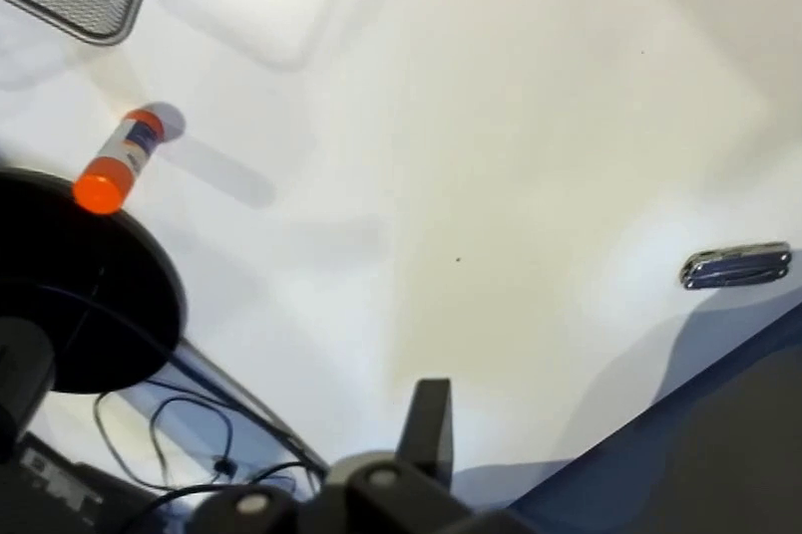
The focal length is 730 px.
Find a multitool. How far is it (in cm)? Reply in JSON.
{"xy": [736, 266], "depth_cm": 65.6}
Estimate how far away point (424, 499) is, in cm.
11.0
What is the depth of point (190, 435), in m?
0.699
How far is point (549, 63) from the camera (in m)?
0.530
